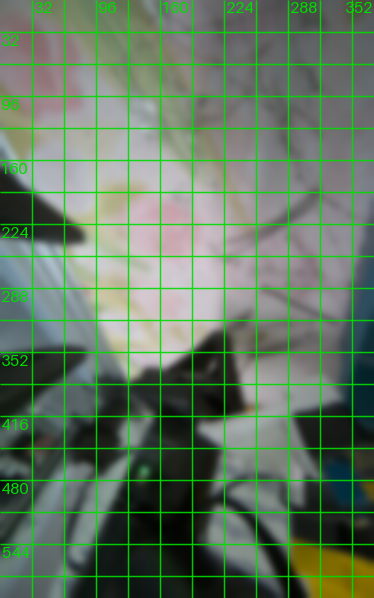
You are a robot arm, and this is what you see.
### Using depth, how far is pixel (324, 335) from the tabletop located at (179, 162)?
Roughly 0.203 m.

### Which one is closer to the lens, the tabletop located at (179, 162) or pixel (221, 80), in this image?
It looks like pixel (221, 80) is nearer.

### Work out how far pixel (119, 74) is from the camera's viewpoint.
About 0.132 m.

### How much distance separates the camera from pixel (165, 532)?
0.122 m, roughly.

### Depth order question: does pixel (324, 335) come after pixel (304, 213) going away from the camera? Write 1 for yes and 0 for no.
1

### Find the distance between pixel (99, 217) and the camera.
Maybe 0.204 m.

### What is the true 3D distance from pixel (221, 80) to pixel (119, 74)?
My estimate is 0.062 m.

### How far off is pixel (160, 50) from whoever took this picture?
Looks like 0.120 m.

